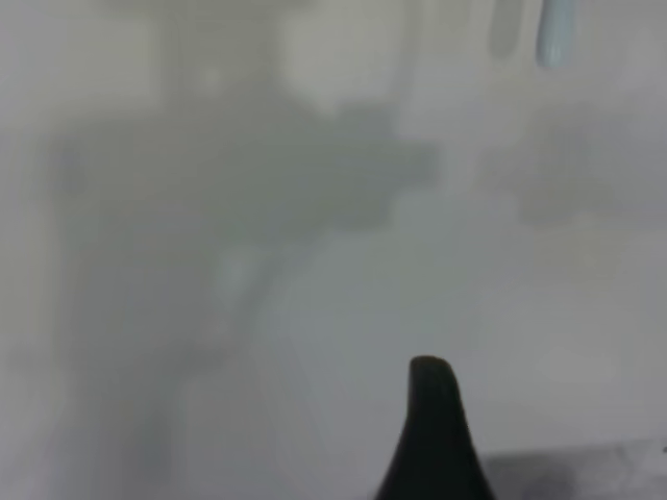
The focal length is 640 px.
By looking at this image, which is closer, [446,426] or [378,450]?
[446,426]

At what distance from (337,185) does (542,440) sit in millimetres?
191

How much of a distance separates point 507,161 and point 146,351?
0.198 metres

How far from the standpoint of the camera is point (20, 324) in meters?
0.296

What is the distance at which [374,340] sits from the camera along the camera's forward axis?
1.077 ft

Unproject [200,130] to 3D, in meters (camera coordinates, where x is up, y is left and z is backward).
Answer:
(0.056, 0.062, -0.284)

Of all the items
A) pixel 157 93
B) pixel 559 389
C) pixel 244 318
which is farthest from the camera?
pixel 559 389

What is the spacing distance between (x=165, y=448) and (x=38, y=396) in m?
0.066

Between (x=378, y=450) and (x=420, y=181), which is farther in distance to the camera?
(x=378, y=450)

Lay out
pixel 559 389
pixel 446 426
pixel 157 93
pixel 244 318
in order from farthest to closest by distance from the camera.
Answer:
pixel 559 389, pixel 244 318, pixel 157 93, pixel 446 426

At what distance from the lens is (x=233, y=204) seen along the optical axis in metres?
0.296

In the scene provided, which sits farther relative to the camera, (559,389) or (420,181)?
(559,389)

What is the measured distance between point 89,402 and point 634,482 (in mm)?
313

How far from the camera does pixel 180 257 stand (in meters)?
0.299

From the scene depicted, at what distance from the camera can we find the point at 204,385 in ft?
1.052

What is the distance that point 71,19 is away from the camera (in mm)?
264

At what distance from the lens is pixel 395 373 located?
13.23 inches

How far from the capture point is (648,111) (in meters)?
0.316

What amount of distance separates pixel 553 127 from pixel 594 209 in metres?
0.049

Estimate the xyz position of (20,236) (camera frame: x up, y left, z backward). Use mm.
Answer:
(9, 141, -285)

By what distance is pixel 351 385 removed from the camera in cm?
33.4

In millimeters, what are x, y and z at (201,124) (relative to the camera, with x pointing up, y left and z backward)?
(59, 61, -283)

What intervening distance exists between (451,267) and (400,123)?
0.078 metres
